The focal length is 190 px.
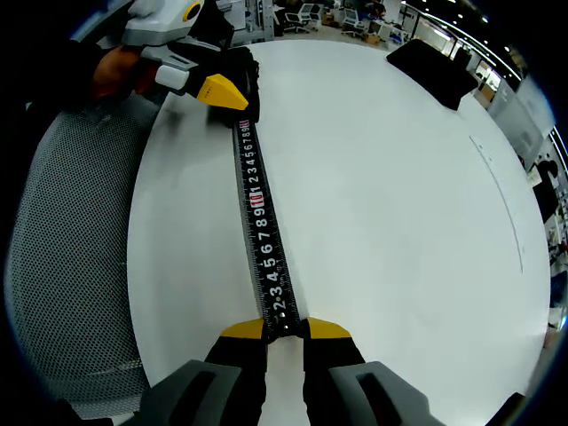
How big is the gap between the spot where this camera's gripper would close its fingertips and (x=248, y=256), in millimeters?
53

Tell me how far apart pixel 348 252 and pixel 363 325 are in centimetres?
6.1

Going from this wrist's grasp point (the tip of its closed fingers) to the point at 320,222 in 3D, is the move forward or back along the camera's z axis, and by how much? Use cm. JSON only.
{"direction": "forward", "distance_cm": 2.5}

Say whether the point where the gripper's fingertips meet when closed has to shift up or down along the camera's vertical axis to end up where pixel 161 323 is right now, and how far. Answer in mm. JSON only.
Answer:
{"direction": "down", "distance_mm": 24}

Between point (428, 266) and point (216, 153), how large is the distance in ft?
0.779

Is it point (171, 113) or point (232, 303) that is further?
point (171, 113)

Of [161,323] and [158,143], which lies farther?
[158,143]

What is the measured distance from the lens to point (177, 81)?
0.384 ft

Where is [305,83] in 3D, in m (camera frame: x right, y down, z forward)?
(0.031, -0.210, 0.218)

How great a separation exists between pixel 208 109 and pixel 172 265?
20.3 cm

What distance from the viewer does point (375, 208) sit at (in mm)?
155

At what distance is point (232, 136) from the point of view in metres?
0.181

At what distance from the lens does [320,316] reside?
0.128 meters

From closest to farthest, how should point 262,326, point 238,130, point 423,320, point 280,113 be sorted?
1. point 262,326
2. point 423,320
3. point 238,130
4. point 280,113

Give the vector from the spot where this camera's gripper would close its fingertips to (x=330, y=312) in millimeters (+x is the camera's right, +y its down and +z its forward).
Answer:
(30, 3, 3)

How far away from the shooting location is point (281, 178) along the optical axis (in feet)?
0.539

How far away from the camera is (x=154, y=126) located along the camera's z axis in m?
0.205

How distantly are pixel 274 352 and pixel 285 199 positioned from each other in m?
0.124

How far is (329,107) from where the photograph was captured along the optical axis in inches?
7.82

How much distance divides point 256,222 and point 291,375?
12.2cm

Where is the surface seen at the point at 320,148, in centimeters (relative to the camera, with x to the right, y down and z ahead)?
(3.6, -7.8, 17.6)

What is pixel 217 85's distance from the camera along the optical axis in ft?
0.427

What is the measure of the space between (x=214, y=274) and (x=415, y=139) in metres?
0.280

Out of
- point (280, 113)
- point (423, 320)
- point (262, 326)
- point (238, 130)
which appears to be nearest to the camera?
point (262, 326)

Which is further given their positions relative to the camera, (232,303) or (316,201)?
(316,201)

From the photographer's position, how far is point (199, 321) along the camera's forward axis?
0.126 meters

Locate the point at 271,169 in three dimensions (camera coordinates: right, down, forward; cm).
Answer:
(-1.3, -5.2, 16.8)
